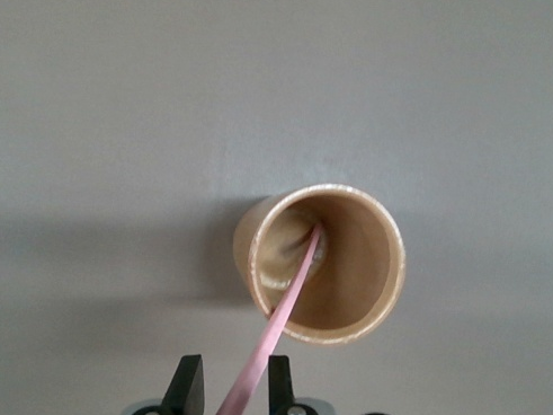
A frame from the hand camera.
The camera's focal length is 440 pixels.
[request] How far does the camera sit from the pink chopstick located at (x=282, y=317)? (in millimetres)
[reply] 188 mm
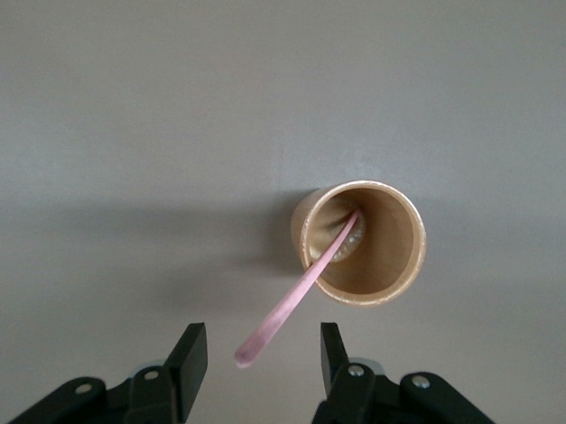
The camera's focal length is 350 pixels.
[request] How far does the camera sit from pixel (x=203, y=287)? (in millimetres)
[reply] 342 mm
